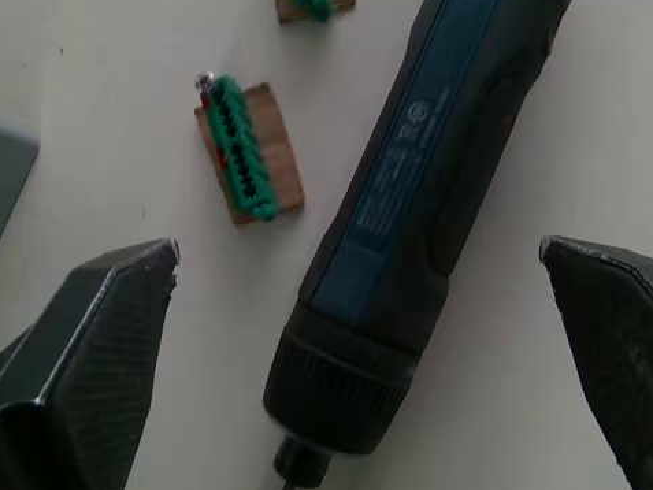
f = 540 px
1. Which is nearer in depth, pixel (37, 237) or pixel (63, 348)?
Pixel (63, 348), by the look of it.
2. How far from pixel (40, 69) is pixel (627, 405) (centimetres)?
Approximately 22.2 cm.
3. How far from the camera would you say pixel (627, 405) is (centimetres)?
Approximately 7.6 cm.
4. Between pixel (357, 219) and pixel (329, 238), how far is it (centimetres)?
Looks like 1.1 cm.
